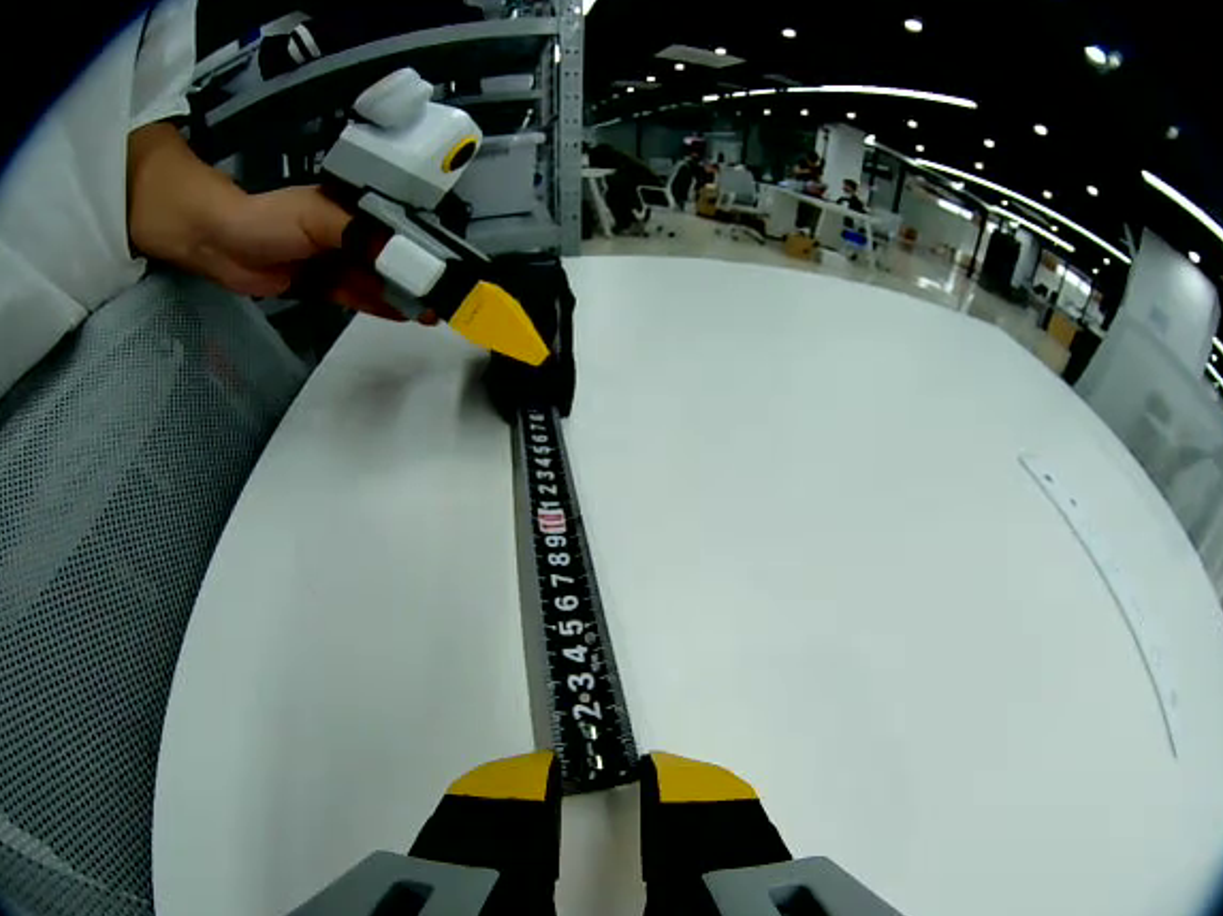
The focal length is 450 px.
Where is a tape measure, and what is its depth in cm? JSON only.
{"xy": [566, 637], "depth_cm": 14.3}
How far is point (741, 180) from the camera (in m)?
3.630
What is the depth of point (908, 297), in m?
0.559
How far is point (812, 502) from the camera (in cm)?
21.0
